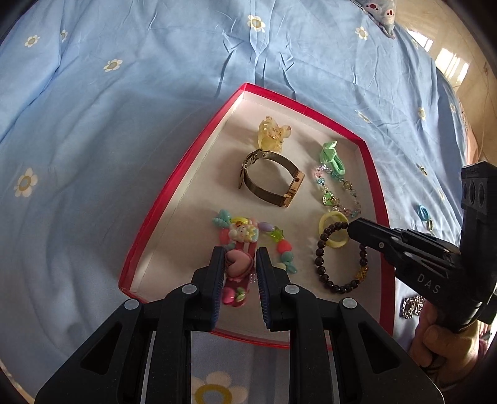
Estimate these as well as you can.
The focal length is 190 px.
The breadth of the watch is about 54 millimeters.
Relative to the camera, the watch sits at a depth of 160 millimeters.
